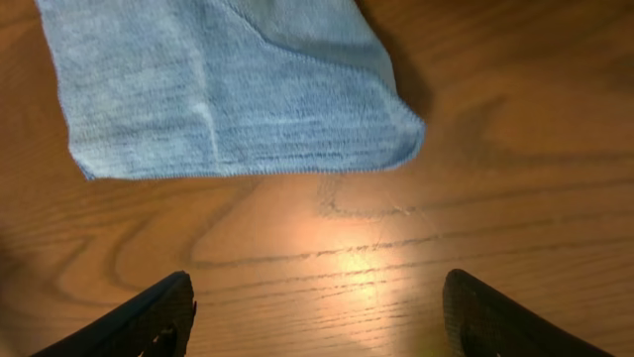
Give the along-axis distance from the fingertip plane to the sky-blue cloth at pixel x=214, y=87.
152 millimeters
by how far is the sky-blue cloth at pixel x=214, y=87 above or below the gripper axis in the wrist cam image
36 millimeters up
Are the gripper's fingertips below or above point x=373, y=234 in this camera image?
below
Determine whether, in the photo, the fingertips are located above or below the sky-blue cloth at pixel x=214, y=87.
below
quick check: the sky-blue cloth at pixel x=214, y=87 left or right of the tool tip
left
